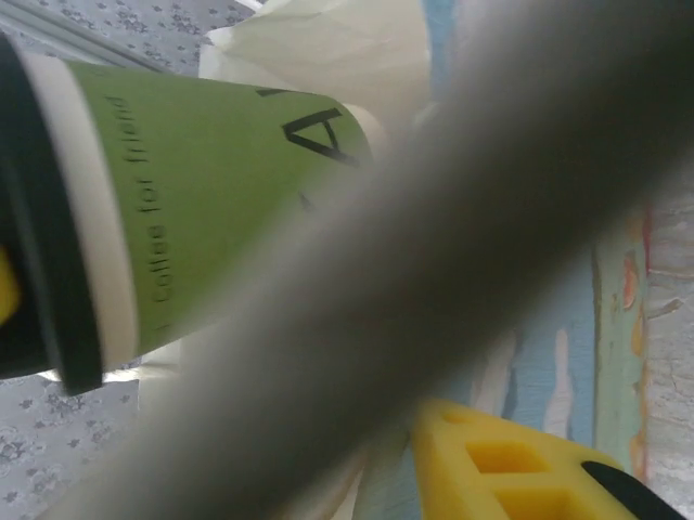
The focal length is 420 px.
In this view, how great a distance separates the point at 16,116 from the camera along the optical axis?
7.6 centimetres

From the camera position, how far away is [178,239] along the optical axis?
0.304 feet

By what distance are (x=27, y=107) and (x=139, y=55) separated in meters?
0.84

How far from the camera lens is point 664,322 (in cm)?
26.7

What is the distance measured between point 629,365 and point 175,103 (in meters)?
0.29

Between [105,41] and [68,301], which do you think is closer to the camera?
[68,301]

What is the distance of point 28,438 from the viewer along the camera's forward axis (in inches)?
22.67

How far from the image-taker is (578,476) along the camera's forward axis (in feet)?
0.20

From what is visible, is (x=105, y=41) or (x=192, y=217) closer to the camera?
(x=192, y=217)

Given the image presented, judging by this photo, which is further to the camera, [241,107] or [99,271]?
[241,107]

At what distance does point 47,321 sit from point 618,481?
10.1 cm

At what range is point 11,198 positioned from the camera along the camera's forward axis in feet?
0.24

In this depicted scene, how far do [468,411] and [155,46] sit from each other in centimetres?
86.5

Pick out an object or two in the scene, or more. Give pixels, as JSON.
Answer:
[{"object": "blurred grey bar", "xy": [412, 249]}]

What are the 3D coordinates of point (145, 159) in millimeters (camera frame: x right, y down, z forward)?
(-42, -21, 88)

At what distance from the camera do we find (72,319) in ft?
0.27

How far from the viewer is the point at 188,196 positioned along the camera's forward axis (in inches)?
3.68

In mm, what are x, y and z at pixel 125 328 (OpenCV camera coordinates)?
(-48, 15, 91)
